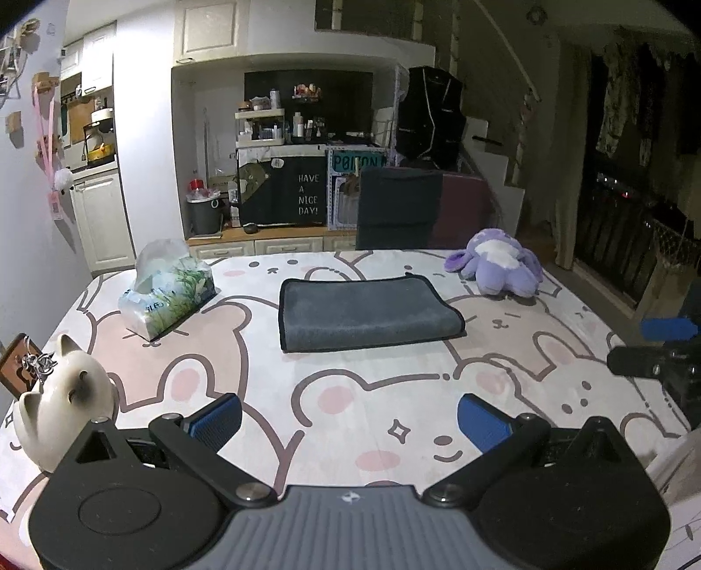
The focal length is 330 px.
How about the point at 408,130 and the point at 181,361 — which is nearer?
the point at 181,361

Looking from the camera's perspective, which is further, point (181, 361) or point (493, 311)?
point (493, 311)

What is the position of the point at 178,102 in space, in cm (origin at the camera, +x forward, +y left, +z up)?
(158.4, 112.6, 143.5)

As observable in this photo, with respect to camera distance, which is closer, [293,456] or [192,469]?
[192,469]

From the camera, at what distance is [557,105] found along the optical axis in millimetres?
2081

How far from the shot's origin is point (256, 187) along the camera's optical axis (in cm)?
204.1

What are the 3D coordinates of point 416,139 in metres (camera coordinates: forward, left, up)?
(1.873, -0.437, 1.180)

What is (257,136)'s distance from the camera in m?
1.857

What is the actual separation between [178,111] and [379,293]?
6.691ft

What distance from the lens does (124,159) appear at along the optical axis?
1597mm

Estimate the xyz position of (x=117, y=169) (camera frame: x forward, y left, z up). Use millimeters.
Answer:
(1639, 1582, 1024)

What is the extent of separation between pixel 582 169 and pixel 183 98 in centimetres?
331.0

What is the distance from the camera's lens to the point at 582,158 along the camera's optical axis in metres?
2.122

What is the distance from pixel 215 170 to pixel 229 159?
134mm

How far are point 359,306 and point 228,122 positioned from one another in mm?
2258

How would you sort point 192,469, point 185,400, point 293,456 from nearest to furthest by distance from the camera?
point 192,469 < point 293,456 < point 185,400

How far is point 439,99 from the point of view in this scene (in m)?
1.713

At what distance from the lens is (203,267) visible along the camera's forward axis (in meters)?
0.564

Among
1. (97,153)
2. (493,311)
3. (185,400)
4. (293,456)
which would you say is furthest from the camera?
(97,153)

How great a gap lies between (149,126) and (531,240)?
313.9 cm

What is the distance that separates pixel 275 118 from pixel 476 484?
7.535ft

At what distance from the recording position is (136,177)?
169.7cm

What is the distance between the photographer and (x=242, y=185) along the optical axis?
6.618 ft
